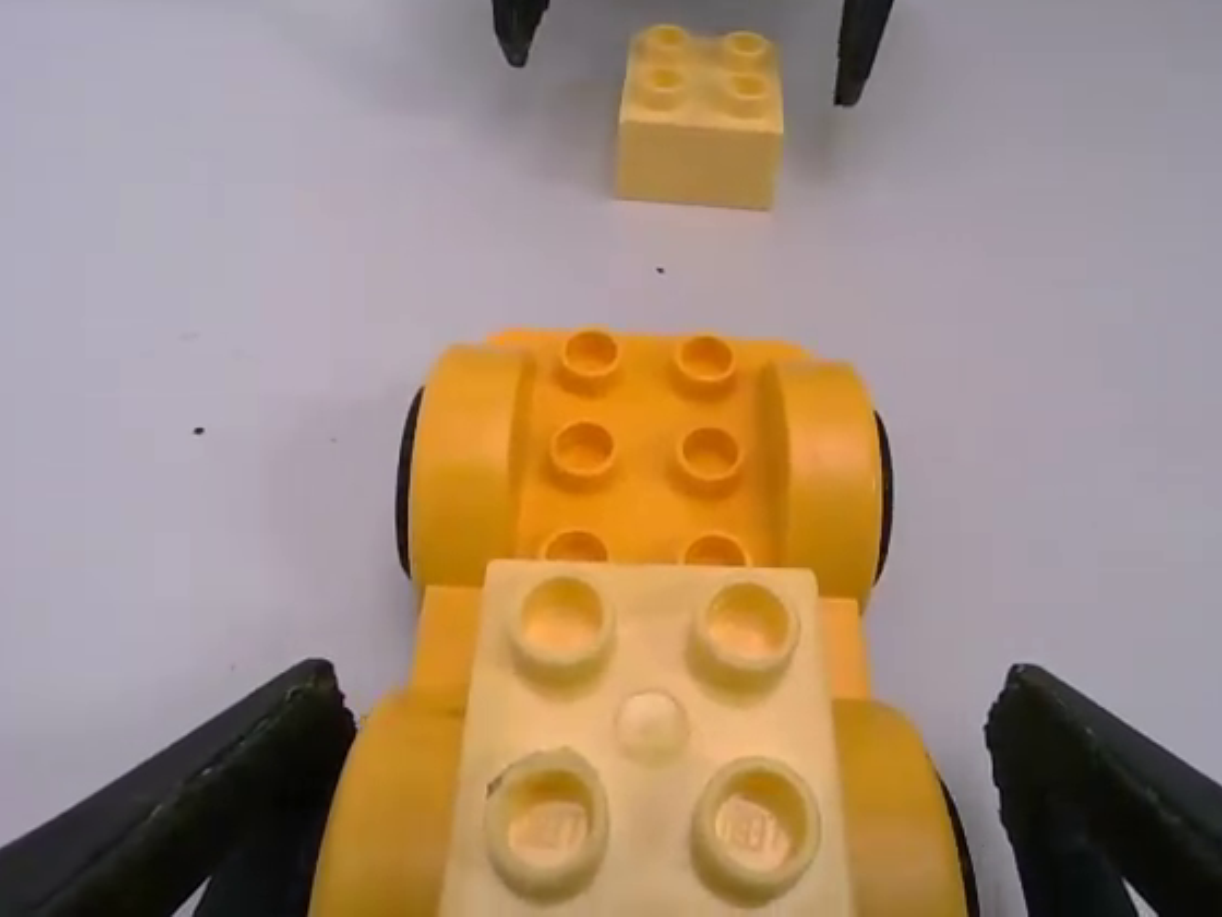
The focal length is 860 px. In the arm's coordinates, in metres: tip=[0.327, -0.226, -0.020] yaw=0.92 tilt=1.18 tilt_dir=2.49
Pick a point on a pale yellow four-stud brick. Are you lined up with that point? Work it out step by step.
Pale yellow four-stud brick: at (649, 732)
Spot straight below the gripper: (666, 710)
Gap right in the picture ≈ -0.002 m
Gap up in the picture ≈ -0.010 m
Picture right, in the arm's axes = (cos(yaw), sin(yaw)) = (cos(0.92), sin(0.92)) = (0.606, 0.796)
Picture up, in the arm's axes = (-sin(yaw), cos(yaw)) = (-0.796, 0.606)
Move = gap right × picture right + gap up × picture up = -0.002 × (0.606, 0.796) + (-0.010) × (-0.796, 0.606) = (0.007, -0.008) m
Target = tip + move = (0.327, -0.226) + (0.007, -0.008) = (0.334, -0.234) m
Distance to move = √(0.007² + (-0.008)²) = 0.011 m
Lined up (within 0.02 m)? 0.011 < 0.02, so yes
